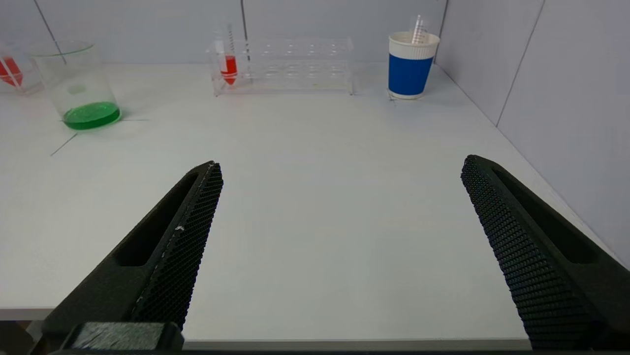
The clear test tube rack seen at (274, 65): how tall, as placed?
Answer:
I'd say 4.1 cm.
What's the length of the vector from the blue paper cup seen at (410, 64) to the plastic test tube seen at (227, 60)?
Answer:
Estimated: 29.0 cm.
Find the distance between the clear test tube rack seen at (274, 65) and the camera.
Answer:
Around 56.2 cm.
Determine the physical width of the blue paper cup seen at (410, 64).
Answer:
I'd say 6.4 cm.
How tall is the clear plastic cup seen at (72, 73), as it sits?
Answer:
I'd say 10.5 cm.
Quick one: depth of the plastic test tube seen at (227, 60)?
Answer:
It's roughly 52.0 cm from the lens.
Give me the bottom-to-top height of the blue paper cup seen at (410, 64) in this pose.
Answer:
I'd say 9.0 cm.
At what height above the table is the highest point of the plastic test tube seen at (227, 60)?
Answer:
It reaches 8.3 cm.
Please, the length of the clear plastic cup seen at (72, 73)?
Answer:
close to 12.6 cm
